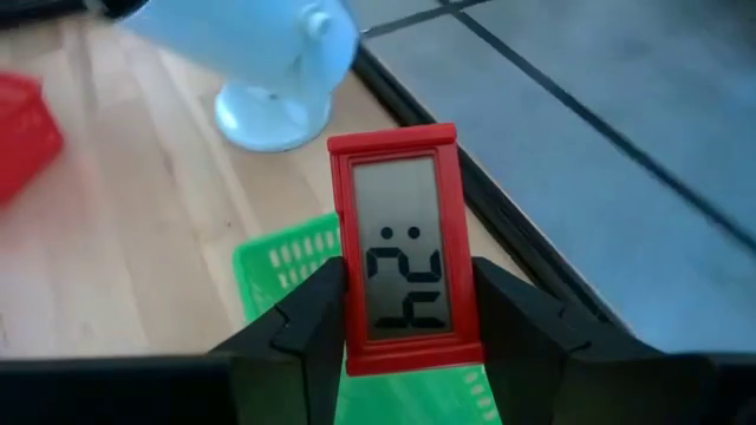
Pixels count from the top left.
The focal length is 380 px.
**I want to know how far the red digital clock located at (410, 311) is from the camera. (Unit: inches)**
3.9 inches

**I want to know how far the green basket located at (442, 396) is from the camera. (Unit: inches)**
8.8 inches

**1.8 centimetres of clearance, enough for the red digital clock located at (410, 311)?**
no

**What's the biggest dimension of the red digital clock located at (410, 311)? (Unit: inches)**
2.4 inches

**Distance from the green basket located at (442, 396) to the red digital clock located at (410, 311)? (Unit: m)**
0.153 metres

